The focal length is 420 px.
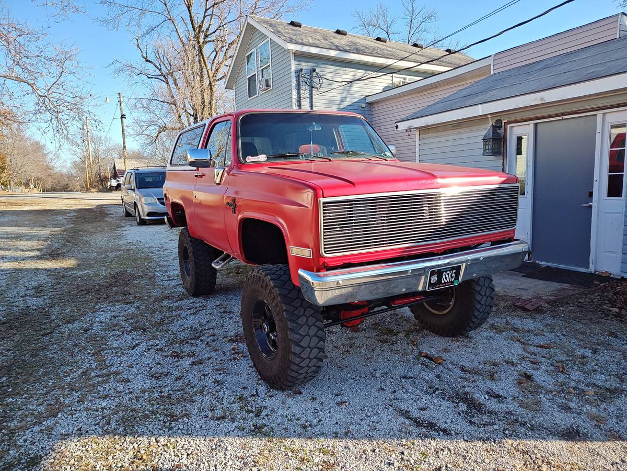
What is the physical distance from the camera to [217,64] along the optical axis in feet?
82.1

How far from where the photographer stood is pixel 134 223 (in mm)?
14250

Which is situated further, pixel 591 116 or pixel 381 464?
pixel 591 116

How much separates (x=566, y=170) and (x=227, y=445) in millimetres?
6364

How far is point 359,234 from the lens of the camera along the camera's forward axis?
9.21ft

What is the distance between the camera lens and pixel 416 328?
14.5ft

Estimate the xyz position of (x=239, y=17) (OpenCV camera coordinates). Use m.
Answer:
(-4.21, -12.31, 23.91)

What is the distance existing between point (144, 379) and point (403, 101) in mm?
12537

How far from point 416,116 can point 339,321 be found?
6.73 metres

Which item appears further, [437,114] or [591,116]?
[437,114]

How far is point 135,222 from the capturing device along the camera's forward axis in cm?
1438

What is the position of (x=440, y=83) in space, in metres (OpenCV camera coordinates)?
(3.74, -4.45, 12.44)

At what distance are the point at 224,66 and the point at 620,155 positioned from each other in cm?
2345

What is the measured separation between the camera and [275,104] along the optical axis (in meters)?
15.4

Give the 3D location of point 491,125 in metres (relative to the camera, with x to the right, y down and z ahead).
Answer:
(3.15, -1.94, 7.47)

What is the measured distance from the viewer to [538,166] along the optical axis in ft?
22.7

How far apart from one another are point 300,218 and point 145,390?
6.08 ft

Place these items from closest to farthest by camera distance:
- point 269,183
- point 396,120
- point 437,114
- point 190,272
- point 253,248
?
point 269,183 < point 253,248 < point 190,272 < point 437,114 < point 396,120

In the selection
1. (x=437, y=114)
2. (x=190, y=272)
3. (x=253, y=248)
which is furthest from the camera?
(x=437, y=114)

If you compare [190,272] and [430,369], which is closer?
[430,369]

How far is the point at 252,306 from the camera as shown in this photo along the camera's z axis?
3414 mm

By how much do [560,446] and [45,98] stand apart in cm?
1754

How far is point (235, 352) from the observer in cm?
393
